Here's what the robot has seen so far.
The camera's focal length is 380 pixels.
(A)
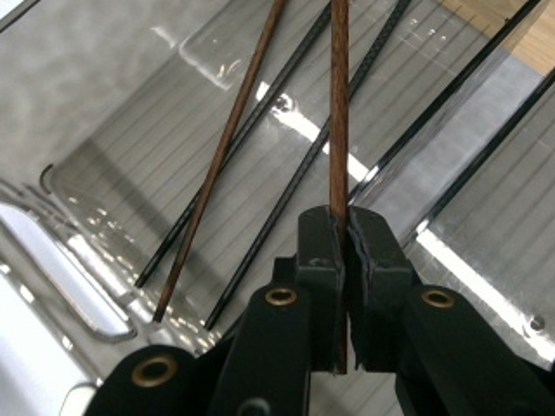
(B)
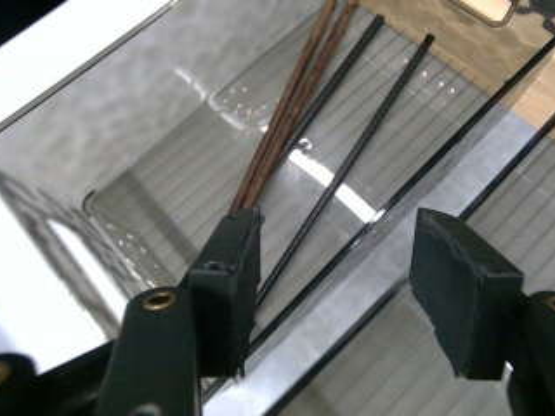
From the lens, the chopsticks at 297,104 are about twenty-five centimetres away.
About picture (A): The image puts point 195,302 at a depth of twenty centimetres.
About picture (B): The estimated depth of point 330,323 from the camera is twenty centimetres.
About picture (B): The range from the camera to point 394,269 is twenty-one centimetres.
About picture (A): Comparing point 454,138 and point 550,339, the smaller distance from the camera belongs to point 550,339.
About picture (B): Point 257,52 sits twenty-six centimetres from the camera.
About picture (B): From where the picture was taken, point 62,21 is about thirty-one centimetres away.
